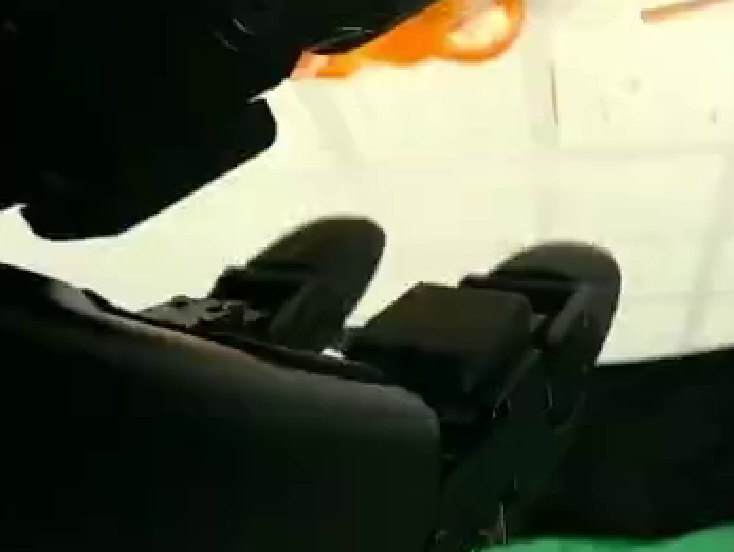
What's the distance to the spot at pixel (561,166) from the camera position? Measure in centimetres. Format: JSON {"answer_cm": 36.7}
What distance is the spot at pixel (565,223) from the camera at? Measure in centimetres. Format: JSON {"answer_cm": 41.4}
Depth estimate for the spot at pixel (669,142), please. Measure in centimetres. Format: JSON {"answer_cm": 34.5}
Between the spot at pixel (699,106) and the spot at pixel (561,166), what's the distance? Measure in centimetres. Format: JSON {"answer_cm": 6.8}
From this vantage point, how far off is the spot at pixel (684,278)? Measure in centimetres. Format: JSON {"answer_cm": 46.9}
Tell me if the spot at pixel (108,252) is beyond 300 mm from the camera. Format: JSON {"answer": true}
